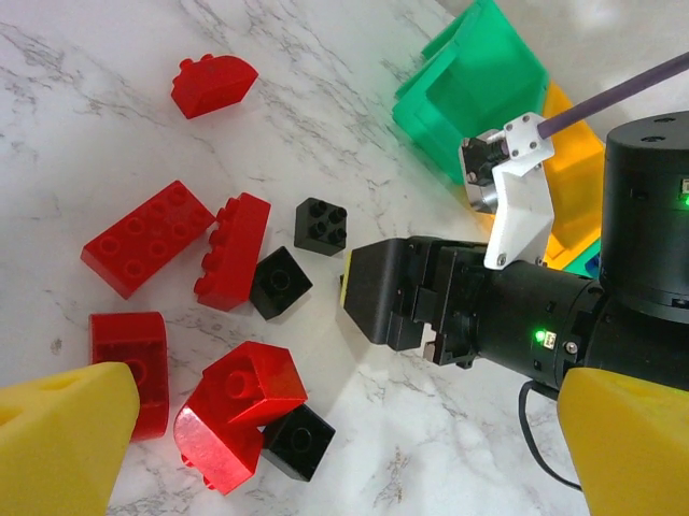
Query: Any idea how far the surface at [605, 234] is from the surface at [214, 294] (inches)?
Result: Roughly 7.2 inches.
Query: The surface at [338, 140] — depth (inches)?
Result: Roughly 13.9 inches.
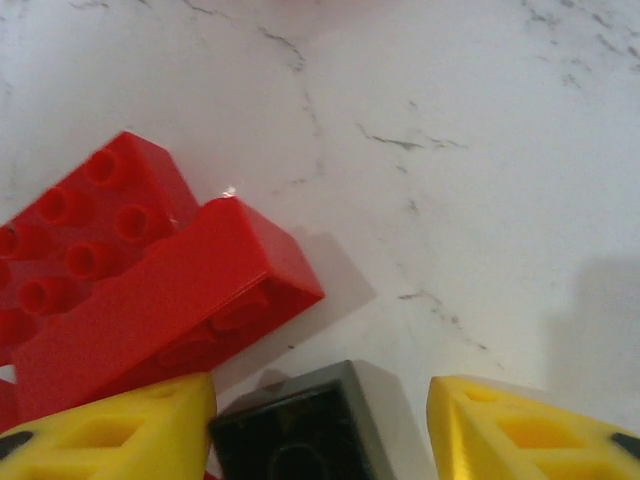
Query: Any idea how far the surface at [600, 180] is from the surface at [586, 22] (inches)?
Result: Roughly 1.5 inches.
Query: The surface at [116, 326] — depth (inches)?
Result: Roughly 3.2 inches.
